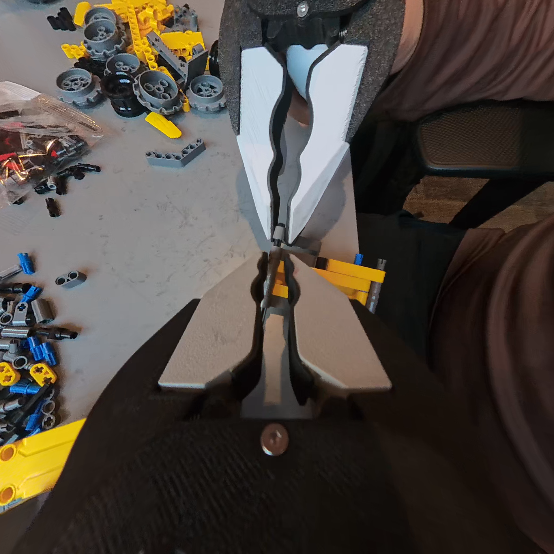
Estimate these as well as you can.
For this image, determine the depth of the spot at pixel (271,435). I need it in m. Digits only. 0.052
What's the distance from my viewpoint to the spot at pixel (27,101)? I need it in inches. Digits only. 8.0
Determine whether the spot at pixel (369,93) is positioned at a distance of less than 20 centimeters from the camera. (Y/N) Y.
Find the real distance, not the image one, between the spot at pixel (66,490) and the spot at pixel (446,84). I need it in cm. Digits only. 33.6
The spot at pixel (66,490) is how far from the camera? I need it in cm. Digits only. 4.6
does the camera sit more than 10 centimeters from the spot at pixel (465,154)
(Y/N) Y.
